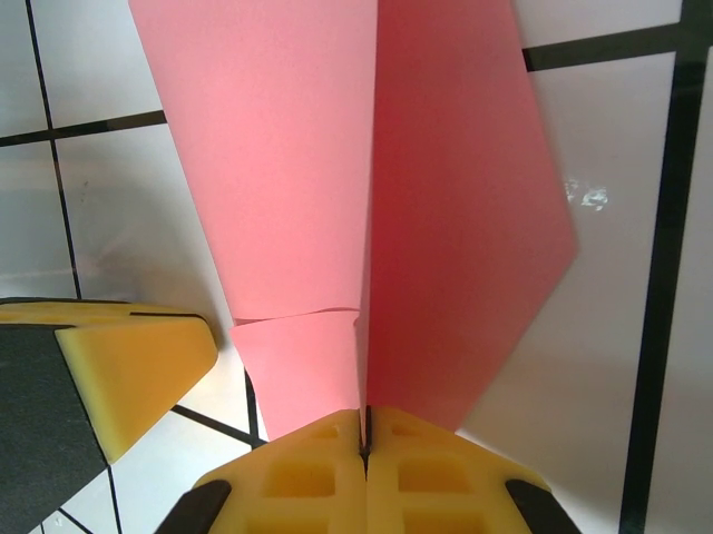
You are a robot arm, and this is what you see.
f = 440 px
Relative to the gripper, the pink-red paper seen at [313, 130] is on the left.
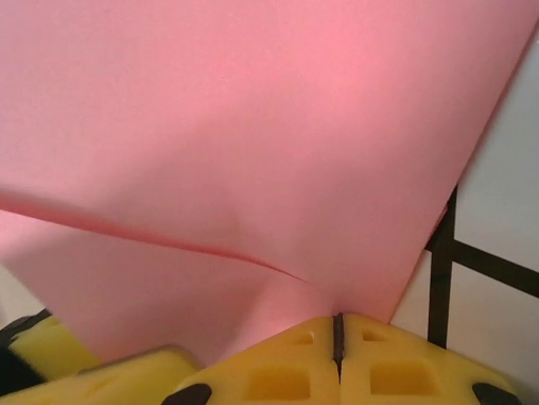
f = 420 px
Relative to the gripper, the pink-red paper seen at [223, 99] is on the left.
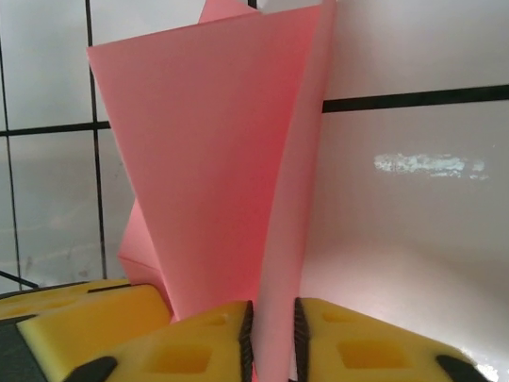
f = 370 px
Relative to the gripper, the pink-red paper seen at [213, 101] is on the left.
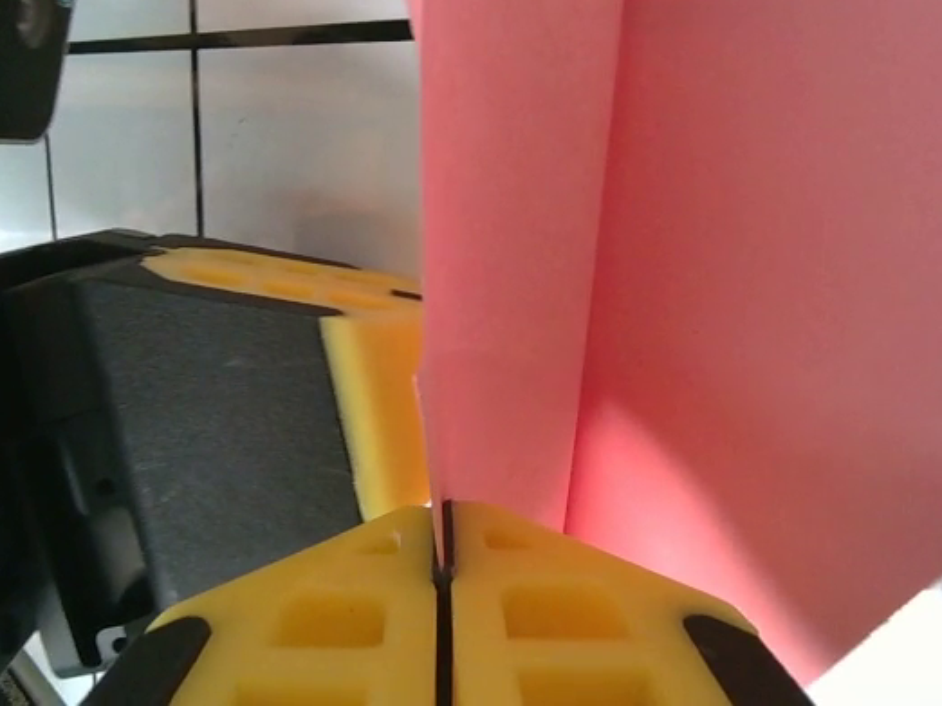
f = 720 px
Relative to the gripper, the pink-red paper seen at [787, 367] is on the right.
